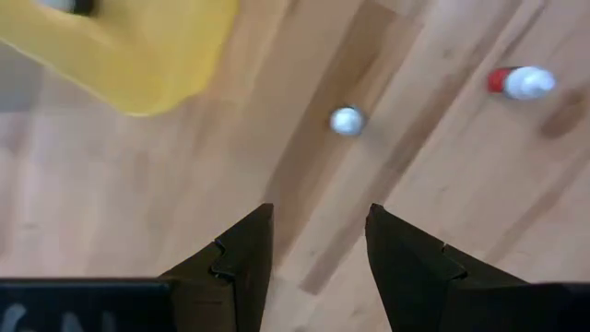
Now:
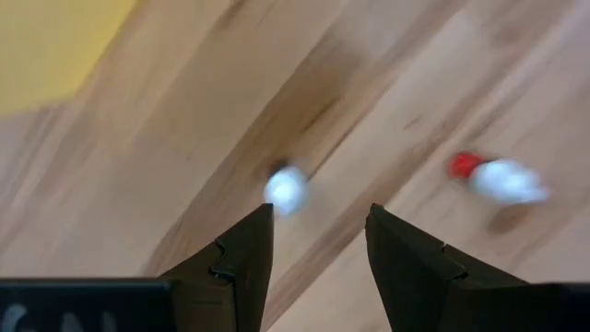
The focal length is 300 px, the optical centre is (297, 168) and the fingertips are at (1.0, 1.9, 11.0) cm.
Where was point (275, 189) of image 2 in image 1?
[338, 122]
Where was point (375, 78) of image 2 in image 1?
[406, 27]
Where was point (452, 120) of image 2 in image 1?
[484, 43]
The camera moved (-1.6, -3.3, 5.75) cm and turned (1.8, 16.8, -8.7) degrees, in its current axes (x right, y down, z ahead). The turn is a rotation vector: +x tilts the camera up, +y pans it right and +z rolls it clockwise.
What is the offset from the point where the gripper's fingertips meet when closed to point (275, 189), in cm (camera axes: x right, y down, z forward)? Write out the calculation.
In image 1: (338, 122)
Lens distortion: small
Corrected for the turn = (338, 122) rotated by (-1.8, -16.8, 8.7) degrees = (256, 132)
Shift in y = 132 - 189 = -57 px
Pixels from centre = 132 - 168 = -36 px
Depth = (focal length * move down - pixels from centre * move ahead) / shift = (300 * (-3.3) - (-36) * 5.75) / (-57) = (-990 - (-207)) / (-57) = -783 / (-57) = 13.7 cm
Right of the camera = (x - centre x) * depth / focal length = (275 - 297) * 13.7 / 300 = -1.0 cm
Down from the camera = (y - centre y) * depth / focal length = (189 - 168) * 13.7 / 300 = 1.0 cm
Offset = (right, down, depth) - fingertips = (-1.0, 1.0, 13.7) - (1.0, 1.9, 11.0) = (-2.0, -0.9, 2.7) cm
Is that point where the fingertips would close? no
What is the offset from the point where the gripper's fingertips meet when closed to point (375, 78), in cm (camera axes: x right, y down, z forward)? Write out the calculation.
In image 1: (406, 27)
Lens distortion: small
Corrected for the turn = (406, 27) rotated by (-1.8, -16.8, 8.7) degrees = (331, 58)
Shift in x = 331 - 375 = -44 px
Pixels from centre = 331 - 297 = 34 px
Depth = (focal length * move right - pixels from centre * move ahead) / shift = (300 * (-1.6) - 34 * 5.75) / (-44) = (-480 - 195.5) / (-44) = -675.5 / (-44) = 15.4 cm
Right of the camera = (x - centre x) * depth / focal length = (375 - 297) * 15.4 / 300 = 4.0 cm
Down from the camera = (y - centre y) * depth / focal length = (78 - 168) * 15.4 / 300 = -4.6 cm
Offset = (right, down, depth) - fingertips = (4.0, -4.6, 15.4) - (1.0, 1.9, 11.0) = (3.0, -6.5, 4.4) cm
Is that point where the fingertips would close? no
